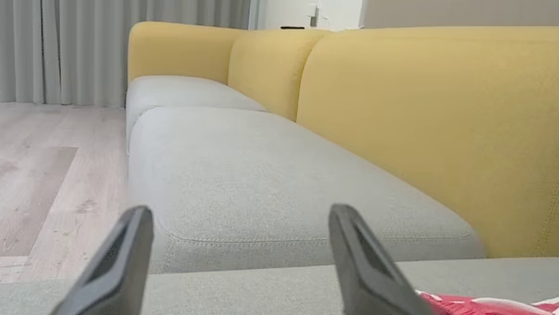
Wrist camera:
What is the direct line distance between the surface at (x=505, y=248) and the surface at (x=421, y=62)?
459 mm
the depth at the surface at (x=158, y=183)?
791 mm
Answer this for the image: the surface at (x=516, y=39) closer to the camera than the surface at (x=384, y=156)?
Yes
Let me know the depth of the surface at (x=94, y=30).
3306 mm
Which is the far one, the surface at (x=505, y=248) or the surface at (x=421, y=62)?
The surface at (x=421, y=62)
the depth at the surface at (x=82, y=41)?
3295 mm
